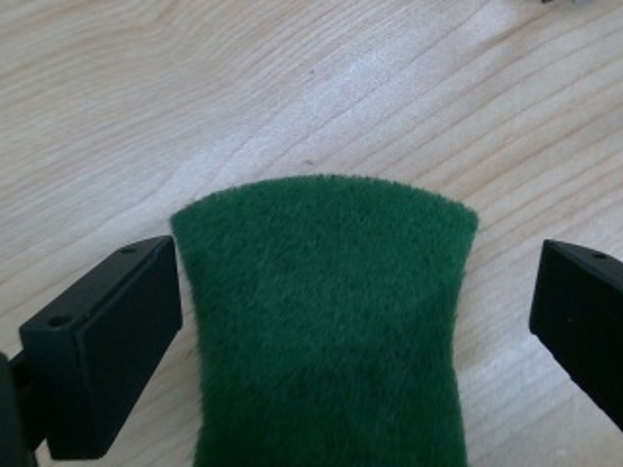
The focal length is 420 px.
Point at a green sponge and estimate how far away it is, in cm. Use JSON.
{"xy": [326, 257], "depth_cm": 10.0}
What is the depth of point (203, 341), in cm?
10.1
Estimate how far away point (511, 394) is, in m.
0.125
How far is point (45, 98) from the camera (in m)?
0.137
